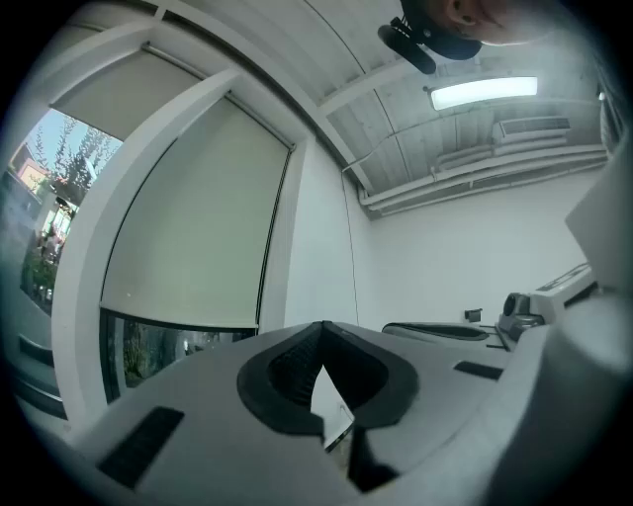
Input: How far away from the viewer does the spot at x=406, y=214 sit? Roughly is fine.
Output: 175 cm
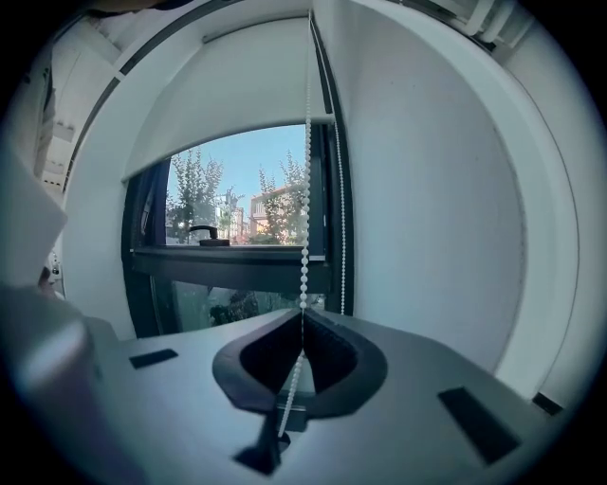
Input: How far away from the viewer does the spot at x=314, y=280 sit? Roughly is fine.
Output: 29 cm
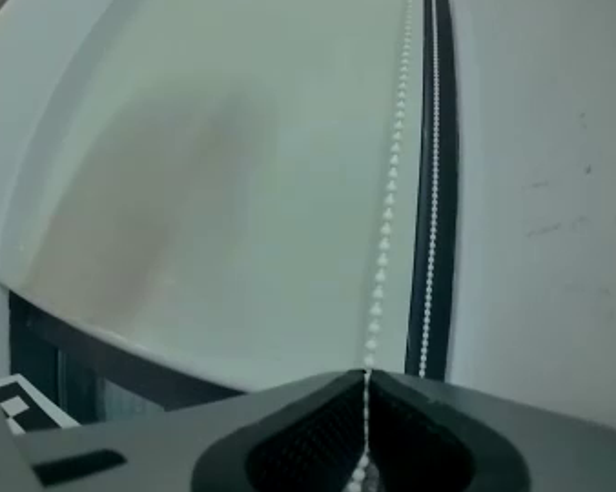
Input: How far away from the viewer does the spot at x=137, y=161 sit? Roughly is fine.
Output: 28 cm
